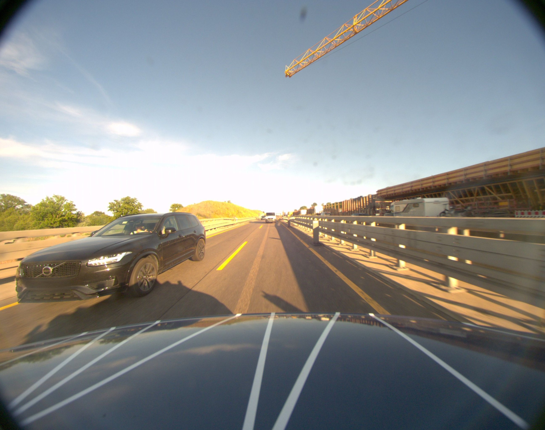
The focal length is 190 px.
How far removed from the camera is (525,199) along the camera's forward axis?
52.6 feet

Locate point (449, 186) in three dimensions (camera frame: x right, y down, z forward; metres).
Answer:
(19.56, -3.36, 21.26)

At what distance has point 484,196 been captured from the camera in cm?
1911

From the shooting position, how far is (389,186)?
3098 centimetres

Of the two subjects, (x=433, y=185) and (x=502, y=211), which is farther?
(x=433, y=185)

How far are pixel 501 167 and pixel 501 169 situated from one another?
161mm

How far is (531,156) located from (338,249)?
1801cm

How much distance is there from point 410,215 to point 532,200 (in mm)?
8640

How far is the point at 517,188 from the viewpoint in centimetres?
1647

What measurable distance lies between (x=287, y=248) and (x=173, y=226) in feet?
18.1

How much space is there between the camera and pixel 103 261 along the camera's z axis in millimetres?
3353

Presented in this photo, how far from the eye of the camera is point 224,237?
15384 mm

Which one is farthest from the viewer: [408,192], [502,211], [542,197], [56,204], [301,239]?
[56,204]

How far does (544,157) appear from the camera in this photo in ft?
43.7

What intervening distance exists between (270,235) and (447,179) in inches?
812

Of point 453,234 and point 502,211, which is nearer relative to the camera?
point 453,234

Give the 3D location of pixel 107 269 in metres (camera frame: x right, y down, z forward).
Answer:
(-2.92, 0.92, 3.36)

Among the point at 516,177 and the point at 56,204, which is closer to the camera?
the point at 516,177

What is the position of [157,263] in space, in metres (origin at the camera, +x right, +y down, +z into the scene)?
(-2.63, 1.04, 4.32)

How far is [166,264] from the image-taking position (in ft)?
15.4

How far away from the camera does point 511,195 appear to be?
17039 millimetres

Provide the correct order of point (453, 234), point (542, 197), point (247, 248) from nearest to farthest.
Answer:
1. point (453, 234)
2. point (247, 248)
3. point (542, 197)

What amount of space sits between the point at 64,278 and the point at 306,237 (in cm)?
1181
